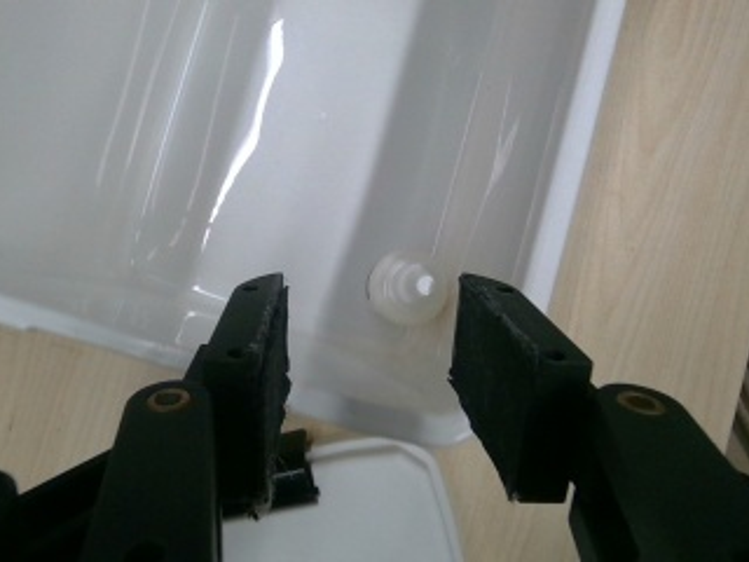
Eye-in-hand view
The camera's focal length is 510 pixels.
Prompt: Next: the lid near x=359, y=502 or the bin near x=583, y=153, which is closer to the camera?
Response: The bin

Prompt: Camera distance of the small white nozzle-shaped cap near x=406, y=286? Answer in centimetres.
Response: 23.7cm

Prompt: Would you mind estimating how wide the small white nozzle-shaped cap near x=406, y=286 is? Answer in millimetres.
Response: 38mm

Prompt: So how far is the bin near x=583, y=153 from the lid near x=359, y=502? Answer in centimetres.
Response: 16.9cm

